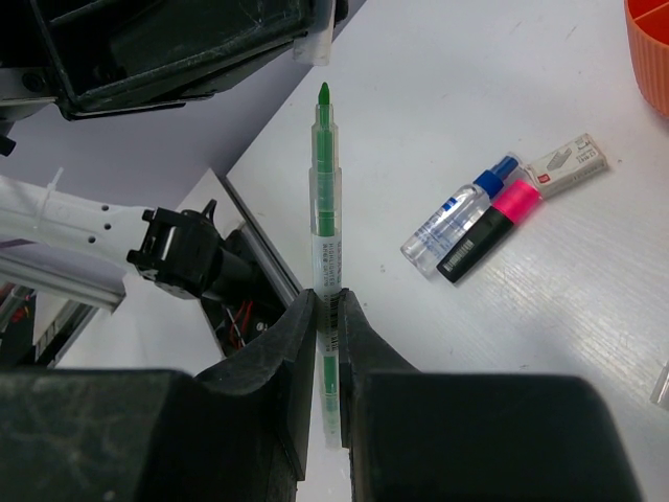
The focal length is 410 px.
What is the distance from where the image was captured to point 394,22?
583mm

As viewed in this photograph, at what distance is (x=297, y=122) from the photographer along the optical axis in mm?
631

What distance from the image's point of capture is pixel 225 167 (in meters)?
0.747

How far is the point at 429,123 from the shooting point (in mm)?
461

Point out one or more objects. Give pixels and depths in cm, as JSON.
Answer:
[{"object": "green-tipped pen", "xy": [325, 199], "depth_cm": 12.6}]

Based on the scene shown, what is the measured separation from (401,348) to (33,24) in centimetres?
33.0

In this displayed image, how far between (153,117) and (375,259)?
0.454 m

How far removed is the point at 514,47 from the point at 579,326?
0.303 metres

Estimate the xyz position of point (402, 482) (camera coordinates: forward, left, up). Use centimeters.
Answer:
(2.9, -0.4, -1.7)

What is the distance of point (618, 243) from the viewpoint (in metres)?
0.298

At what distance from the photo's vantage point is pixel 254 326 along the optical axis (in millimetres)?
490

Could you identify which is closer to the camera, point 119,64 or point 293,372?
point 293,372

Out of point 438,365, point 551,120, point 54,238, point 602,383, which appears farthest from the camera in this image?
point 54,238

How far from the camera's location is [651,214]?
0.292 meters

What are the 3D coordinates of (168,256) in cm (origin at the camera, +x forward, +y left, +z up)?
(41.8, 17.9, -0.9)

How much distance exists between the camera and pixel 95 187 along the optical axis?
66.0 centimetres

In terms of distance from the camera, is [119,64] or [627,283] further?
[627,283]

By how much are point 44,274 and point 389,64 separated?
0.639 m
